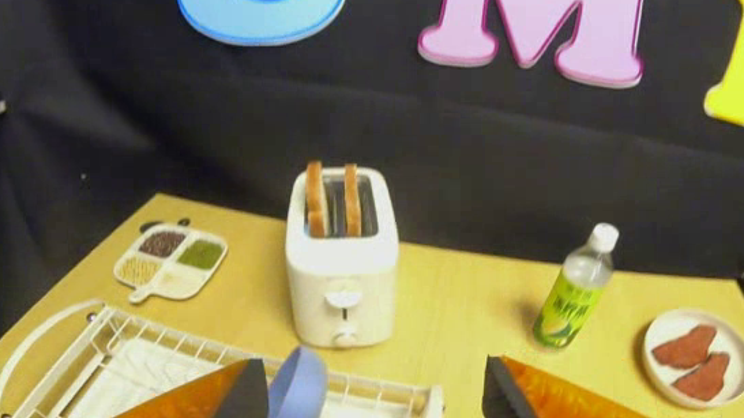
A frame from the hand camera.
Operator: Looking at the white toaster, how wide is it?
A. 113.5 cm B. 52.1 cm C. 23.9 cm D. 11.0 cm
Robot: D. 11.0 cm
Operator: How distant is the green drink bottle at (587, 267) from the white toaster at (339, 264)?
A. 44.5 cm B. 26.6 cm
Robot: B. 26.6 cm
